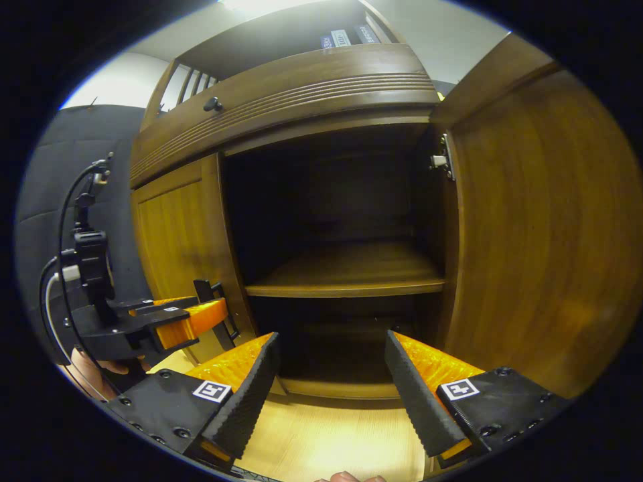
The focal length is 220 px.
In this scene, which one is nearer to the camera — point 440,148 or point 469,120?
point 469,120

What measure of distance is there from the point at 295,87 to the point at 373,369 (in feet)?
1.977

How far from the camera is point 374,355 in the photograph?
0.450 m

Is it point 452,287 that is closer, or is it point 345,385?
point 452,287

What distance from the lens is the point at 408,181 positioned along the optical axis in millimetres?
520

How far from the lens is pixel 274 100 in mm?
212

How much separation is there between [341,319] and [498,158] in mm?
653

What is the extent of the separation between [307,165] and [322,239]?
24.3 cm

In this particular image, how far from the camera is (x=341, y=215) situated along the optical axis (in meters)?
0.591

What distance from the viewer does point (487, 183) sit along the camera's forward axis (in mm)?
122

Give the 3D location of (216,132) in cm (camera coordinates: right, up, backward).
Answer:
(-14.8, 17.2, -23.7)

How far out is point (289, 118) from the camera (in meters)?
0.214

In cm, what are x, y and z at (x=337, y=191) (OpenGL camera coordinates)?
(4.5, 15.5, -58.0)

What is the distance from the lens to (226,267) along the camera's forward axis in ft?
0.915

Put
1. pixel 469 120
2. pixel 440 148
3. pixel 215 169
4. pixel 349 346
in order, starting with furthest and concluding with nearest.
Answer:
pixel 349 346 → pixel 215 169 → pixel 440 148 → pixel 469 120

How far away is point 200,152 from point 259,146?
97 millimetres

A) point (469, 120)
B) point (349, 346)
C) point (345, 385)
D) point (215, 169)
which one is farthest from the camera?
point (349, 346)

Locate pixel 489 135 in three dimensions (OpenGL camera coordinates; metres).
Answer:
(0.118, 0.087, -0.099)

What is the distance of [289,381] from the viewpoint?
382 mm

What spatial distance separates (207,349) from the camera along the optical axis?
35.4 cm

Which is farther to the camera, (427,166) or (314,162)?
(314,162)

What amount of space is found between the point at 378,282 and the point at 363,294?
2.8 centimetres

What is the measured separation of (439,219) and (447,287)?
10.2 cm
